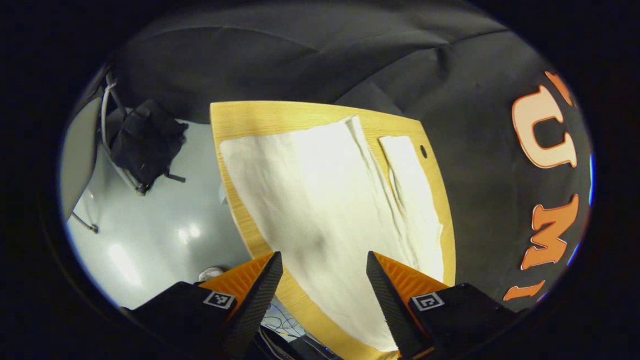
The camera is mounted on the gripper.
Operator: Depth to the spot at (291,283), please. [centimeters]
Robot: 18.4 centimeters, roughly.
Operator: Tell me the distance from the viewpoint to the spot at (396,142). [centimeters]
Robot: 41.7 centimeters from the camera.
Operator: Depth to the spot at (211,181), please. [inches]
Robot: About 28.5 inches from the camera.
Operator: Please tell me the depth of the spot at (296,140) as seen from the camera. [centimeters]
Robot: Close to 23.6 centimeters.
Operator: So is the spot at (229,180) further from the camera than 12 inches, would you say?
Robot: no
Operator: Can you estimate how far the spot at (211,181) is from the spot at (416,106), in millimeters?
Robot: About 998 millimeters, straight-line.
